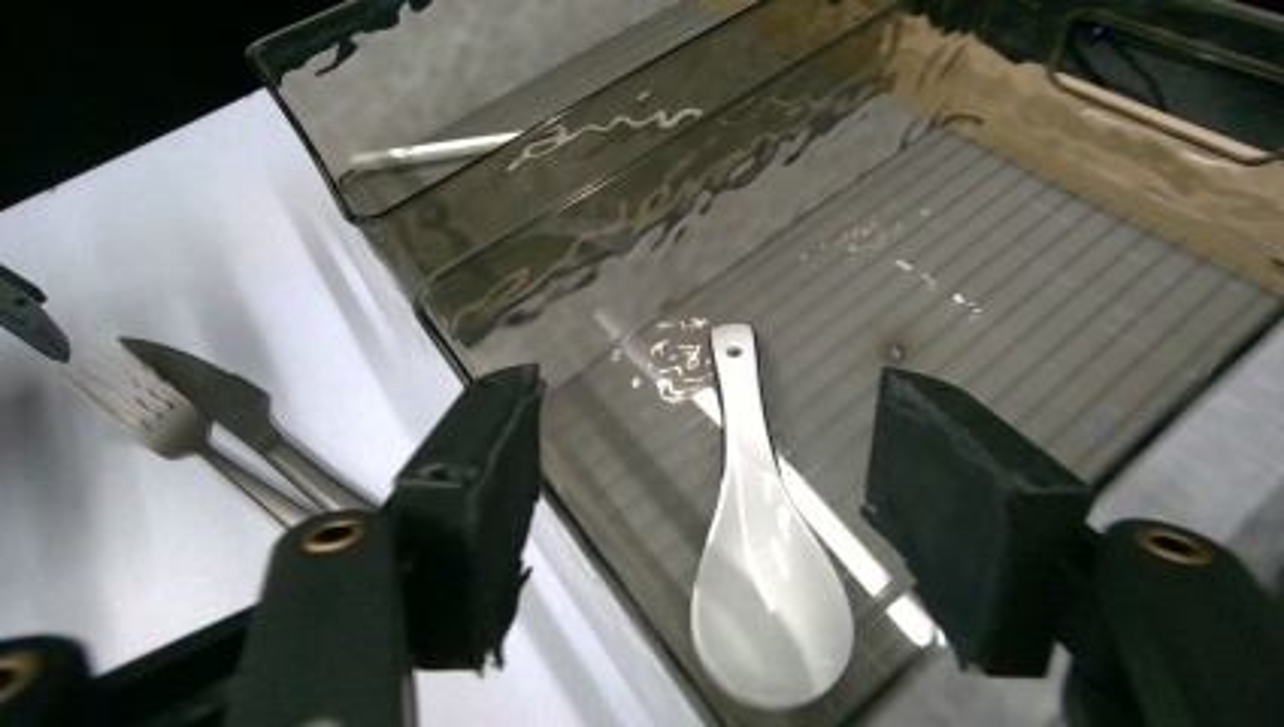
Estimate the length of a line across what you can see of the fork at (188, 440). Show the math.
Physical span ≈ 2.0 cm
Endpoints: (174, 458), (207, 419)
Span in pixels = √((207 − 174)² + (458 − 419)²) = 51 px
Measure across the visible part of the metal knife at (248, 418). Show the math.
Physical span ≈ 2.0 cm
Endpoints: (236, 435), (268, 395)
Span in pixels = √((268 − 236)² + (435 − 395)²) = 51 px
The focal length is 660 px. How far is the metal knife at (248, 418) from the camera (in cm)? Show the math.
Distance from the camera = focal length × physical span ÷ span in pixels = 660 × 2.0 ÷ 51 = 25.9 cm
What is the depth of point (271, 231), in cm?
34.6
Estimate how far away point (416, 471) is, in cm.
7.2
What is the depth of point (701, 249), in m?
0.282
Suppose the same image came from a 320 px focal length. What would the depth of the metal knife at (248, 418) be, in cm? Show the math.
Distance from the camera = focal length × physical span ÷ span in pixels = 320 × 2.0 ÷ 51 = 12.5 cm
